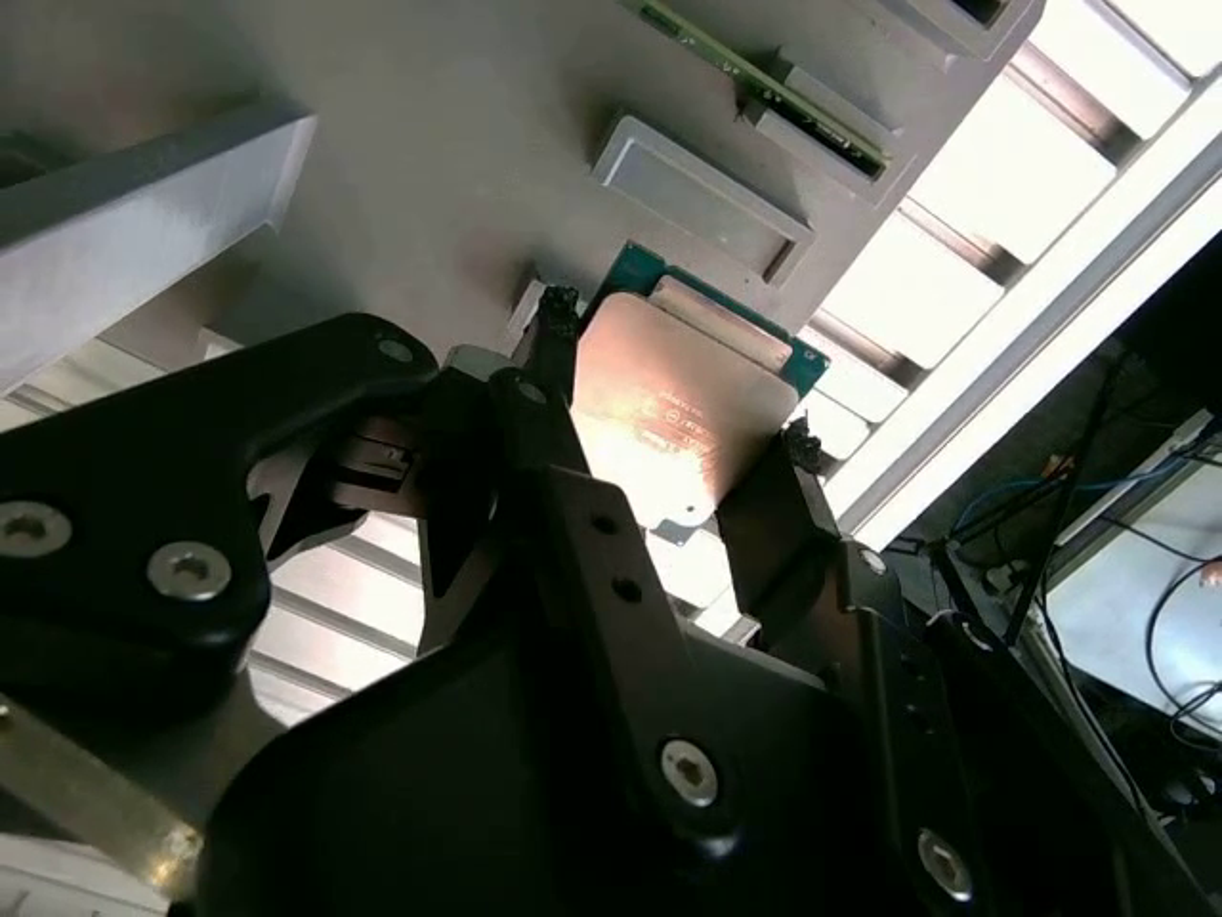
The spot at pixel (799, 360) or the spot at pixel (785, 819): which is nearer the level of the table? The spot at pixel (799, 360).
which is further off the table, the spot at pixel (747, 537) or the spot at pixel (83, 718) The spot at pixel (83, 718).
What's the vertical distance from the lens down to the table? 20.4 centimeters.
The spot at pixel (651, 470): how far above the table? 8.2 centimeters.
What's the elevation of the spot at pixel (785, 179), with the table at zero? 0.0 centimeters.
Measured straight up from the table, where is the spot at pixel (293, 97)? 0.0 centimeters.
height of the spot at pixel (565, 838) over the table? 17.2 centimeters.
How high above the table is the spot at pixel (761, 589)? 10.8 centimeters.
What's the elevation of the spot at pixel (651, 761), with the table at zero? 16.8 centimeters.
